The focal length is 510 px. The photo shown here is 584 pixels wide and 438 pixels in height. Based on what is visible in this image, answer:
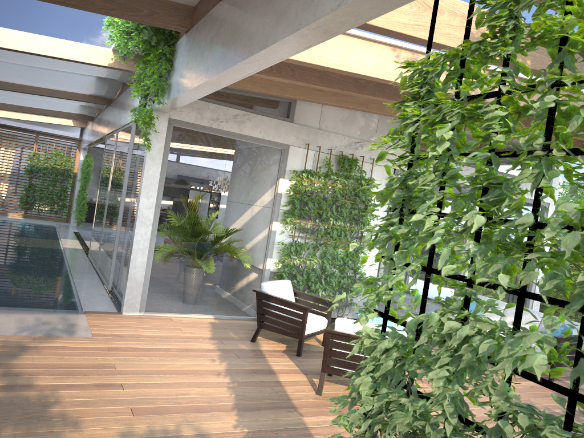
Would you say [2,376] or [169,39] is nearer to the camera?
[2,376]

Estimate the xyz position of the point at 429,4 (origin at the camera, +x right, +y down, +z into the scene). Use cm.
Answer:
(109, -170, 402)

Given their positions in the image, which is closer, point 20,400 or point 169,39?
point 20,400

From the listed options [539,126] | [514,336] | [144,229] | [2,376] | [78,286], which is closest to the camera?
[514,336]

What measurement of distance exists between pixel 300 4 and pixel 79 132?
17.6m

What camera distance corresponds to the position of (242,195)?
7.30m

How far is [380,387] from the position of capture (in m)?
1.97

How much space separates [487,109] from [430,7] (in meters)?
2.79

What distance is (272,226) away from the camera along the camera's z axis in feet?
24.6

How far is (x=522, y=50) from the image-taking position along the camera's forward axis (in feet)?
5.16

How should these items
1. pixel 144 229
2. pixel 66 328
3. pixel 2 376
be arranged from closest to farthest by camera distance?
1. pixel 2 376
2. pixel 66 328
3. pixel 144 229

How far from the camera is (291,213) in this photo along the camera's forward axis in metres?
7.41

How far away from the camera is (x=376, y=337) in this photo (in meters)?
1.99

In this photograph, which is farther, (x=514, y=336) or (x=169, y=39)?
(x=169, y=39)

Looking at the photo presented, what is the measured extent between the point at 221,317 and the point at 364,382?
5521 millimetres

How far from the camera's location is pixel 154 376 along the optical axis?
181 inches

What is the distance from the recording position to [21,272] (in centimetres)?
875

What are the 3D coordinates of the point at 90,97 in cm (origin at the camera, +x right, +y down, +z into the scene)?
(-449, -272, 1130)

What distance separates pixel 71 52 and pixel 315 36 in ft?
18.4

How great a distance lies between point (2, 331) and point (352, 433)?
4549mm

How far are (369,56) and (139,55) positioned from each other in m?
3.48

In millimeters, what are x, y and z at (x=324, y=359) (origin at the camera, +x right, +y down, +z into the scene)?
(307, 1335, 4821)

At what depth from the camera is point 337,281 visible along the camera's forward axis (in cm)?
791
